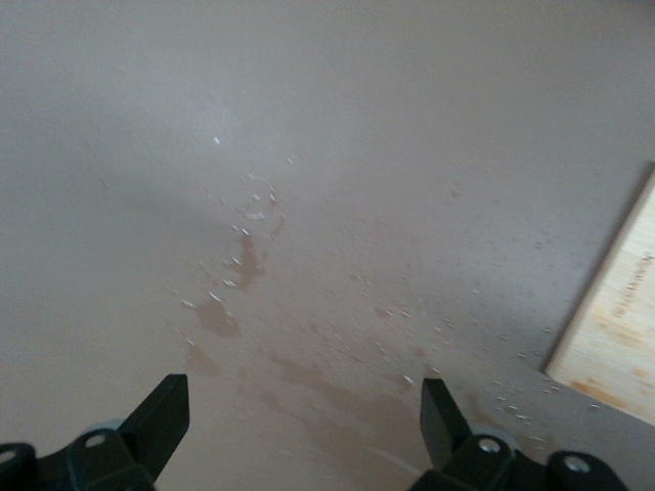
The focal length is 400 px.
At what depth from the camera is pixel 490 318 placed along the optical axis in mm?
416

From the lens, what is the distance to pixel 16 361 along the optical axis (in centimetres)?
46.5

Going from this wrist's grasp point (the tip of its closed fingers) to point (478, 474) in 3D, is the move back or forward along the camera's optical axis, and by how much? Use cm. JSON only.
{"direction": "back", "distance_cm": 7.2}

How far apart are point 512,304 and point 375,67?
284 millimetres

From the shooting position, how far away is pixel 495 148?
0.401 metres

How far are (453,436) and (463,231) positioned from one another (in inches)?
12.71

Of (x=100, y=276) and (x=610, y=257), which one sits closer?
(x=610, y=257)

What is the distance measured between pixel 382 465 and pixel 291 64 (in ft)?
1.463

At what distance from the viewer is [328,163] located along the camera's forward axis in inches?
16.38

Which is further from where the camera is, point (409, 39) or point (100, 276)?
point (100, 276)

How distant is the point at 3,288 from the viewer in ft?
1.503

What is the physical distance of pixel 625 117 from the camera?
1.274 ft

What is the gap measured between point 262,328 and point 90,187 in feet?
0.814

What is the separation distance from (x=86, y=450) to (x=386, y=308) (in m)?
0.347

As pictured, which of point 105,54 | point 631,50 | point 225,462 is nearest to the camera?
point 631,50

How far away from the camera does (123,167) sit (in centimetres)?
43.4

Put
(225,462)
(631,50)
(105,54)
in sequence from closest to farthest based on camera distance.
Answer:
1. (631,50)
2. (105,54)
3. (225,462)

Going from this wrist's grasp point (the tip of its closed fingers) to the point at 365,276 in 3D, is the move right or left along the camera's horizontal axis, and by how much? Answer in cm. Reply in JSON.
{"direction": "right", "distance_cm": 4.8}

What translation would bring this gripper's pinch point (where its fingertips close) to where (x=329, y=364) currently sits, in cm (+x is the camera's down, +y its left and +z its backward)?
(6.4, -0.8, -27.1)

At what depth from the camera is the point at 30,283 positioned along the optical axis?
0.455 meters

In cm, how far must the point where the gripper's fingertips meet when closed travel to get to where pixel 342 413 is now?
30.1

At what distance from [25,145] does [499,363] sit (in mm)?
574

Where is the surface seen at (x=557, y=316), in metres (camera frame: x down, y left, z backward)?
(0.070, -0.236, -0.411)

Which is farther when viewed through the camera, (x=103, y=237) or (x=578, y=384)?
(x=103, y=237)

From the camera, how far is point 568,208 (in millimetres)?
400

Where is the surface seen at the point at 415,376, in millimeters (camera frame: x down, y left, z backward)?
(138, -91, -429)

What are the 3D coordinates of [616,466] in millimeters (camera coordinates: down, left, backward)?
(231, -304, -419)
